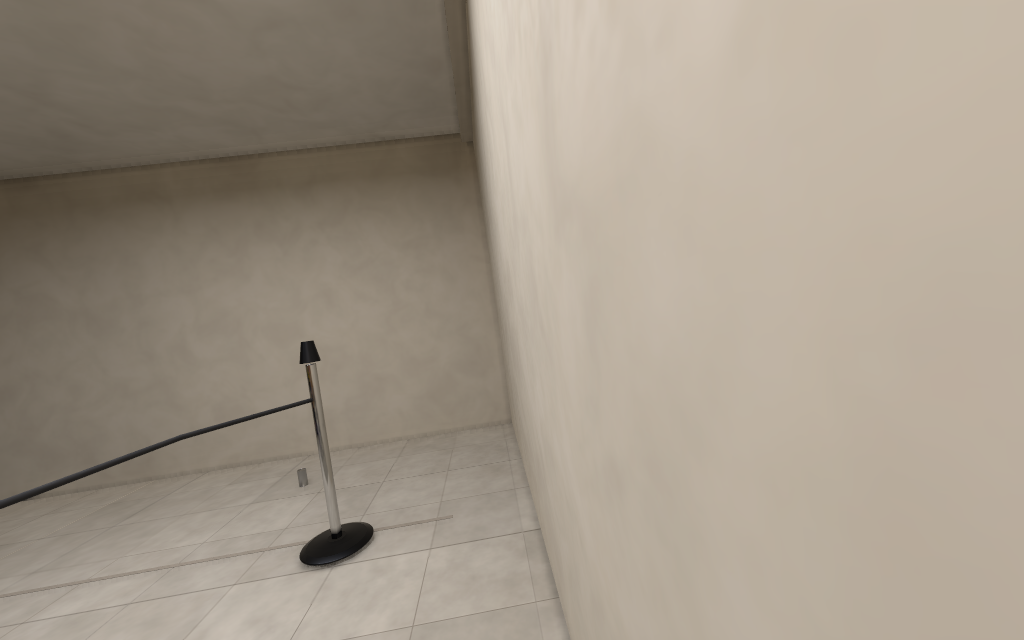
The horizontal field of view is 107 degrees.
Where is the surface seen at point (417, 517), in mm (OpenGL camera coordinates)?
(-587, -1227, -2352)

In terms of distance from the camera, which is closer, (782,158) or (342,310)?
(782,158)

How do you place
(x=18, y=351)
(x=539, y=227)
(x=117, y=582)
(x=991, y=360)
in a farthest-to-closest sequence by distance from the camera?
(x=18, y=351) → (x=117, y=582) → (x=539, y=227) → (x=991, y=360)

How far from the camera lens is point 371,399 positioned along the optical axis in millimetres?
3932

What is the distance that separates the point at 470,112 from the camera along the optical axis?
336.1 cm

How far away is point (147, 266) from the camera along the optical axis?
3.74 m

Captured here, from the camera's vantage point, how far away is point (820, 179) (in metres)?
0.16

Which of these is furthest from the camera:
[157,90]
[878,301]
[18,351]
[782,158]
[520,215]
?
[18,351]

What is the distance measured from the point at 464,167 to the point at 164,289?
10.594 ft

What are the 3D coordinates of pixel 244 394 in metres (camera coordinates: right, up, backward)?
(-2.708, -0.754, -3.834)

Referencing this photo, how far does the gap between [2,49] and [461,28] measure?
8.734 ft

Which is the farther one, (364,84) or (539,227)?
(364,84)

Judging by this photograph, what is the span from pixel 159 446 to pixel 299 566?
98.7 cm

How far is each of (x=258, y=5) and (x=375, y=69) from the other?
0.79 m

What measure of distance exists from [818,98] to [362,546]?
8.311ft

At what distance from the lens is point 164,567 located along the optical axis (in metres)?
2.17

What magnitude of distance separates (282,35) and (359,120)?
1085mm

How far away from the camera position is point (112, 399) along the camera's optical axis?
3.74m

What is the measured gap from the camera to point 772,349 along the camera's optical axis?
0.20 m

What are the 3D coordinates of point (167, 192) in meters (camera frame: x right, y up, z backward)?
(-3.407, 1.261, -3.746)

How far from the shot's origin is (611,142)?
0.38 meters

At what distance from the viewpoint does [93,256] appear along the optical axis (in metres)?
3.70

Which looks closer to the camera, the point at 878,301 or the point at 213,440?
the point at 878,301
